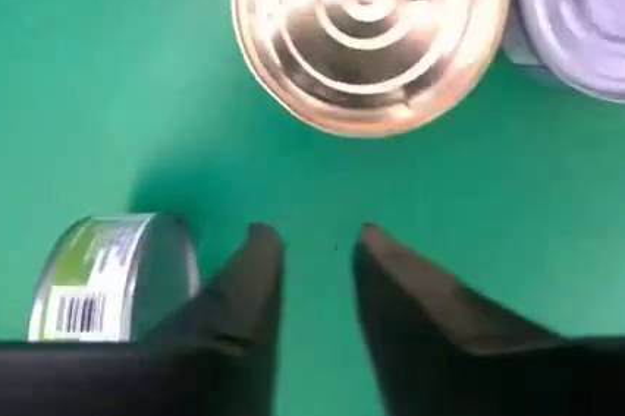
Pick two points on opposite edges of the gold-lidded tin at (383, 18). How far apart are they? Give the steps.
Actual span ≈ 8.7 cm
Edge pixels: (232, 18), (505, 18)
Apparent span = 505 - 232 = 273 px
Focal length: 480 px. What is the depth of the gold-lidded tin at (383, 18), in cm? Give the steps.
Depth = focal length * actual span / apparent span = 480 * 8.7 / 273 = 15.3 cm
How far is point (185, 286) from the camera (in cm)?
19.1
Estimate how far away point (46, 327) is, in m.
0.134
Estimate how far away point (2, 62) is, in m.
0.197
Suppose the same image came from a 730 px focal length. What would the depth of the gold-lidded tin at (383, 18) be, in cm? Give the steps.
Depth = focal length * actual span / apparent span = 730 * 8.7 / 273 = 23.3 cm
